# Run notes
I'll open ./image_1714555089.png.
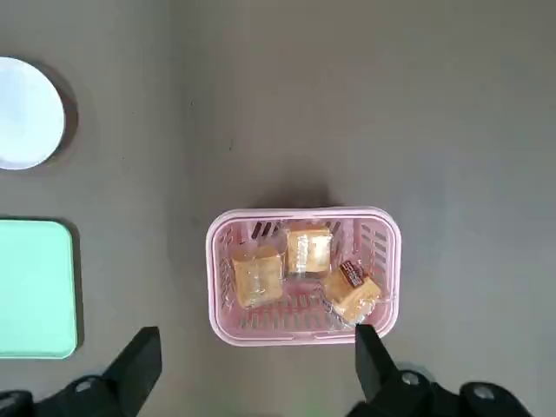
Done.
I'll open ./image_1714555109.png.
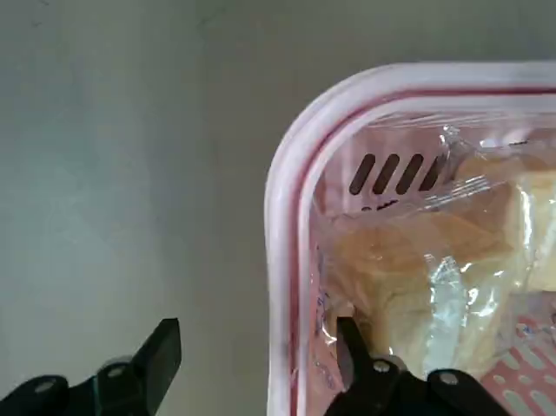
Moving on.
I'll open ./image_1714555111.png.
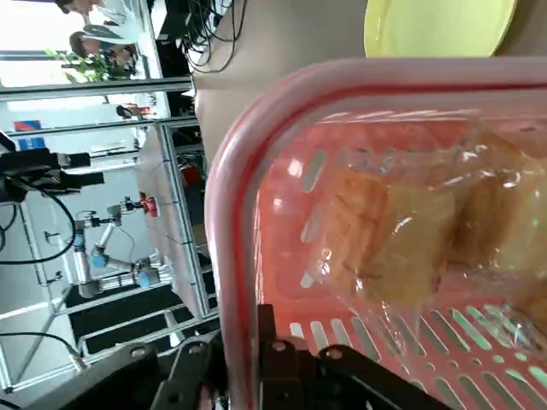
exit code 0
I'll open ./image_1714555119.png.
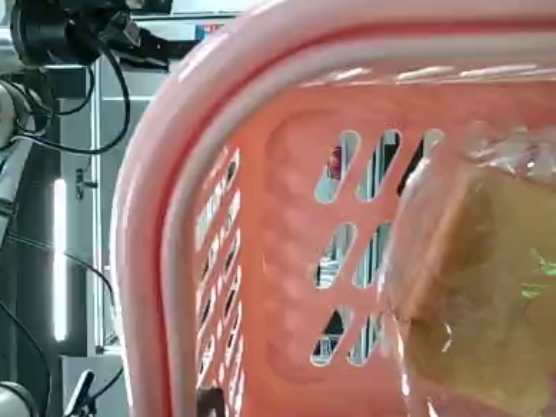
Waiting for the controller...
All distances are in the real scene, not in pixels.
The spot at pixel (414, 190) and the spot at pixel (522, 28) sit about 6 inches from each other.
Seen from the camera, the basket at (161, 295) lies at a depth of 4 inches.
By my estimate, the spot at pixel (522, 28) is 4 inches from the camera.
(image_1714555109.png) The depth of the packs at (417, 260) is 5 inches.
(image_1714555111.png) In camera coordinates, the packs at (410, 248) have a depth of 10 inches.
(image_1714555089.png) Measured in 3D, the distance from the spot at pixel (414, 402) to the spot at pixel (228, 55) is 23 inches.
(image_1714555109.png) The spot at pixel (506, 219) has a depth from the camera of 6 inches.
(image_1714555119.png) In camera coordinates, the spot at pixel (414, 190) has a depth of 10 inches.
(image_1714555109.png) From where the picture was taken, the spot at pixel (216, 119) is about 10 inches away.
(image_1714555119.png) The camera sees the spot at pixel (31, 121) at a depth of 26 inches.
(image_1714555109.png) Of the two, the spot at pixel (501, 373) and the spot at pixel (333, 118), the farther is the spot at pixel (501, 373).
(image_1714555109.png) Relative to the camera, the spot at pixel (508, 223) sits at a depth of 6 inches.
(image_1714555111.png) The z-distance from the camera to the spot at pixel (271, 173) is 9 inches.
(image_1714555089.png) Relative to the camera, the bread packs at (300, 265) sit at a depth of 21 inches.
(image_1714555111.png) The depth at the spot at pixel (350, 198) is 10 inches.
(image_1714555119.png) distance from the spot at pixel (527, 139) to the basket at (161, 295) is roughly 8 inches
